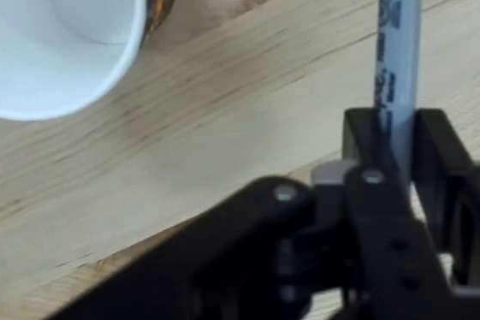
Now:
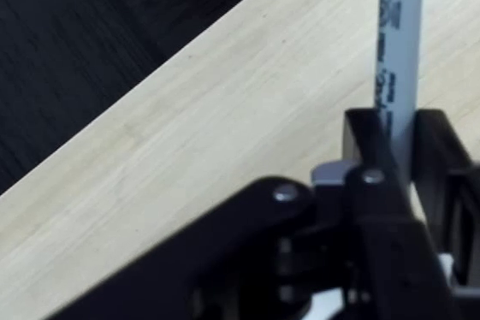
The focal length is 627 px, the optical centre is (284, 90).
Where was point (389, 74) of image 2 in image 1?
moved
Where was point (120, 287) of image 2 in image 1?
on the gripper
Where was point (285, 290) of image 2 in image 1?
on the gripper
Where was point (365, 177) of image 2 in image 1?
on the gripper
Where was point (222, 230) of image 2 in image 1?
on the gripper
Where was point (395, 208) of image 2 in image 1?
on the gripper
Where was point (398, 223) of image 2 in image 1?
on the gripper
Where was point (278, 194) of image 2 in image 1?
on the gripper
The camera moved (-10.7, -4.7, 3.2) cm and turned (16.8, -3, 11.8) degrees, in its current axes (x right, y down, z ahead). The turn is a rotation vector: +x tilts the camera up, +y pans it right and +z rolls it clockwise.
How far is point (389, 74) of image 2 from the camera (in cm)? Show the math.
In image 1: it moved, so can't triangulate
Depth by eye ≈ 16.8 cm
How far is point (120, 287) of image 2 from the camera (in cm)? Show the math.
In image 1: it moves with the camera, so can't triangulate
Depth by eye ≈ 9.4 cm
